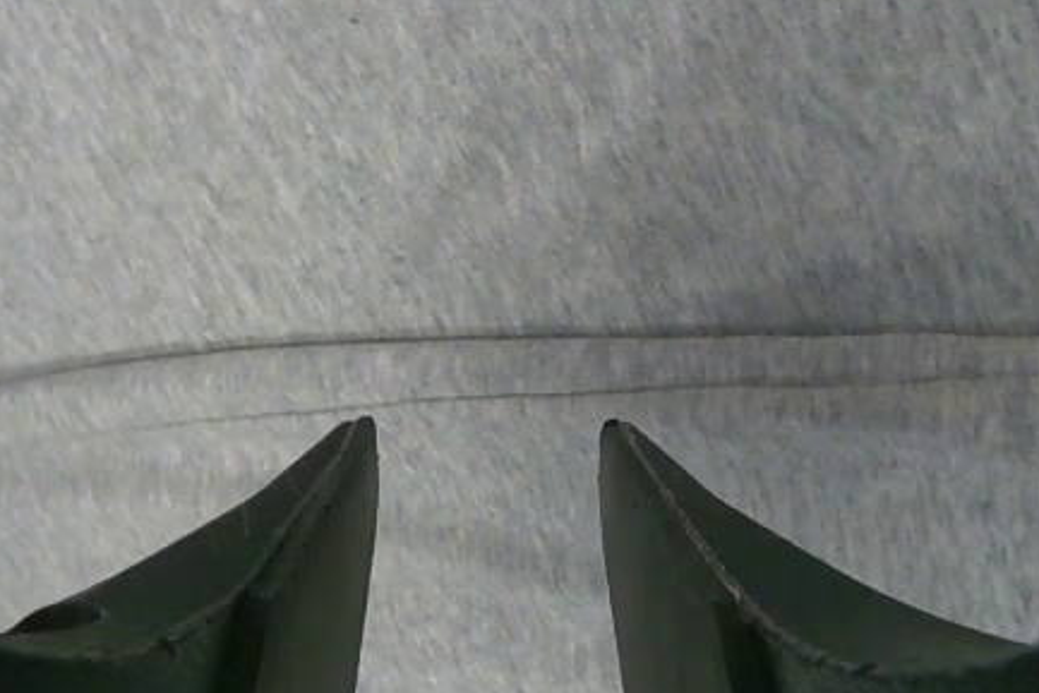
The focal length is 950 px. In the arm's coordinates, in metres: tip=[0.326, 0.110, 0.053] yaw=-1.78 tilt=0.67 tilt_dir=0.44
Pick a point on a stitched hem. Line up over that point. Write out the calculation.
Stitched hem: pixel (476, 353)
Going straight down, the gripper lands at: (578, 355)
Gap right in the picture ≈ -0.022 m
Gap up in the picture ≈ -0.003 m
Picture right, in the arm's axes = (cos(yaw), sin(yaw)) = (cos(-1.78), sin(-1.78)) = (-0.208, -0.978)
Picture up, in the arm's axes = (-sin(yaw), cos(yaw)) = (0.978, -0.208)
Move = gap right * picture right + gap up * picture up = -0.022 * (-0.208, -0.978) + (-0.003) * (0.978, -0.208) = (0.002, 0.022) m
New position = tip + move = (0.326, 0.110) + (0.002, 0.022) = (0.328, 0.132) m
Length of the move = sqrt(0.002^2 + 0.022^2) = 0.022 m
Lined up before moving (within 0.02 m)? 0.022 >= 0.02, so no
